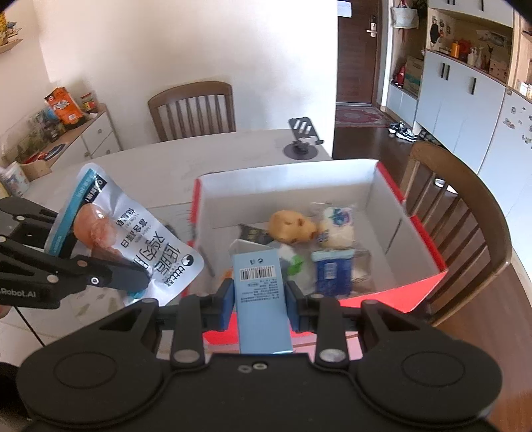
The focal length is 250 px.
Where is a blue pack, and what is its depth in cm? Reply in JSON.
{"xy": [332, 272], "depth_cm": 28.0}
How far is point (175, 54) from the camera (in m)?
0.957
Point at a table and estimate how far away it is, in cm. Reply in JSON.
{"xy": [150, 172], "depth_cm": 56.9}
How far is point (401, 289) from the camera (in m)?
0.208
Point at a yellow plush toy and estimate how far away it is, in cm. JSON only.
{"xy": [293, 226], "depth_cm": 32.9}
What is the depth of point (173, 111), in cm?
117.0
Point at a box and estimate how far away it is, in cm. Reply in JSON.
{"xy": [286, 169], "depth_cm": 35.0}
